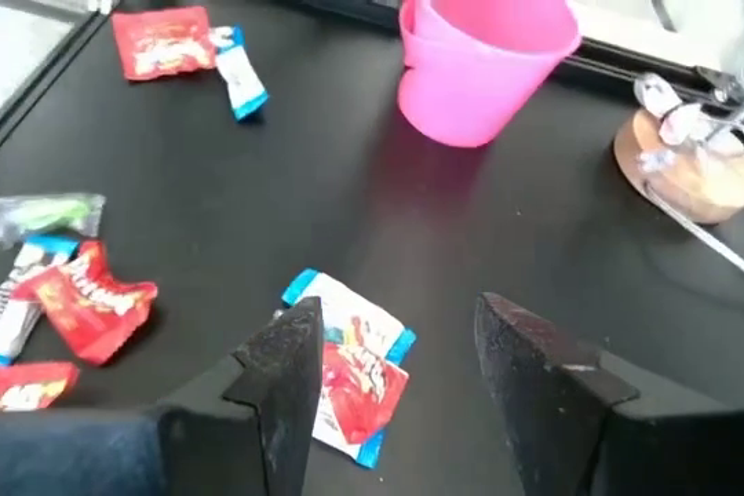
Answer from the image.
Seen through the back of a slide of this image, which side holds the red candy packet at 164,46, right or left?
right

Drag the red sweet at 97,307 horizontally toward the nearest side edge of the frame. Which of its sides is at the front, right or left?
left

From the camera's point of view, which way should the gripper move to get away from the red sweet, left or right?
right

